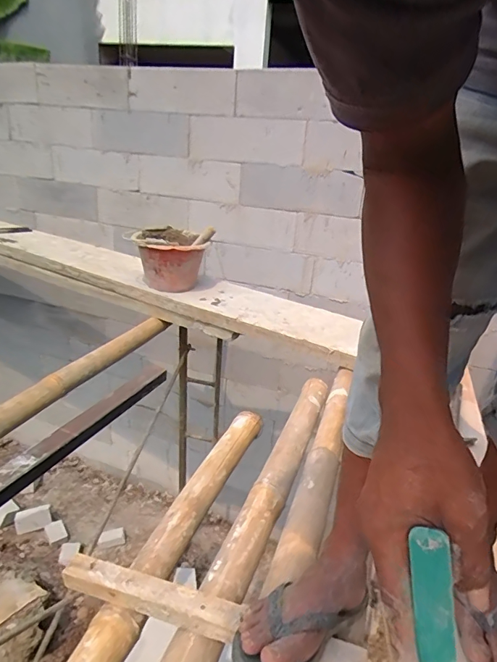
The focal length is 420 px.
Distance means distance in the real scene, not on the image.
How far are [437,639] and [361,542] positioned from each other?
0.369m

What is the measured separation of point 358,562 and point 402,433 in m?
0.407

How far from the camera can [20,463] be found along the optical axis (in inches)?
37.79

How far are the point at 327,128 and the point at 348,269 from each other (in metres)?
0.676

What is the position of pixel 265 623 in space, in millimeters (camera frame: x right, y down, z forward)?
(21, 369, 529)

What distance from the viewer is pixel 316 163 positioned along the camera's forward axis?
6.787ft

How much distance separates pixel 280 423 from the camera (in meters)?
2.671

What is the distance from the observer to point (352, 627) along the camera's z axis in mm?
600

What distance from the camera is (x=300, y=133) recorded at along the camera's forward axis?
2049 millimetres

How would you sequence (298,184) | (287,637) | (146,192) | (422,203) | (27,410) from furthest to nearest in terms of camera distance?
1. (146,192)
2. (298,184)
3. (27,410)
4. (287,637)
5. (422,203)

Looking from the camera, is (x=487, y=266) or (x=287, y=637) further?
(x=287, y=637)

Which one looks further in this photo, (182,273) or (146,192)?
(146,192)

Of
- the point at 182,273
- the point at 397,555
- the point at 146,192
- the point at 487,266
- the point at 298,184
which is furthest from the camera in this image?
the point at 146,192

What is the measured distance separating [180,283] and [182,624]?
1248 mm

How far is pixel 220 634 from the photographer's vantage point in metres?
0.579

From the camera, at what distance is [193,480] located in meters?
0.899

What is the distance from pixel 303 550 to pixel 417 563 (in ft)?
1.787

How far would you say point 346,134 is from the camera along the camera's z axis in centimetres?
198.3

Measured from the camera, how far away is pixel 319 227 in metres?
2.158

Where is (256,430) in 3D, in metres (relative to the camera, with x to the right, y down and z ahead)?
(0.020, 0.264, 1.116)

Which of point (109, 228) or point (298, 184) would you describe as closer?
point (298, 184)

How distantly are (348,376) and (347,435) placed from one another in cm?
74.2

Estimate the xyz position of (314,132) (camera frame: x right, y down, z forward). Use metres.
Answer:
(0.319, -0.956, 2.022)
